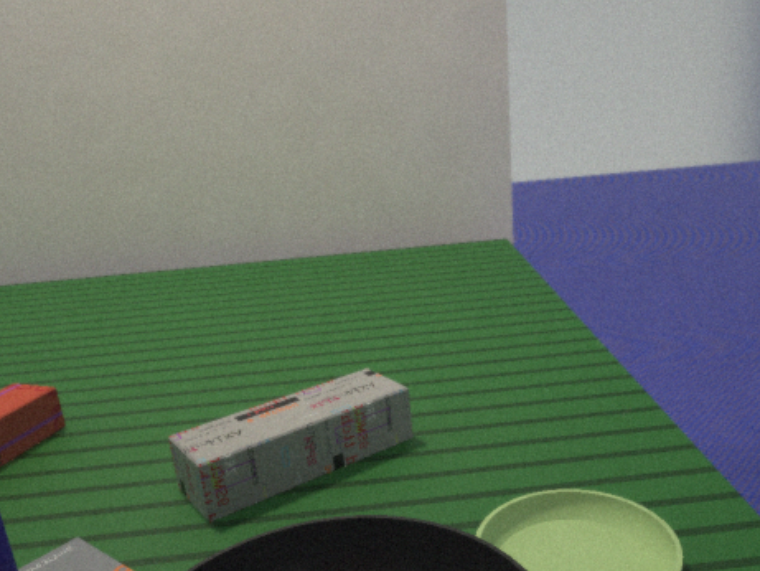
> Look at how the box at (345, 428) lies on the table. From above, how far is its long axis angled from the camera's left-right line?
Approximately 34 degrees.
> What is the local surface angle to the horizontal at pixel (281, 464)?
Approximately 90 degrees.
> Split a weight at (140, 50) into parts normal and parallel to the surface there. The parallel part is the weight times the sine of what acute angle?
Approximately 90 degrees.
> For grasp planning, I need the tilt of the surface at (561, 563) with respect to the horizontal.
Approximately 0 degrees.
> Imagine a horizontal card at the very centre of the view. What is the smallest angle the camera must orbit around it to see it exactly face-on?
Approximately 74 degrees.
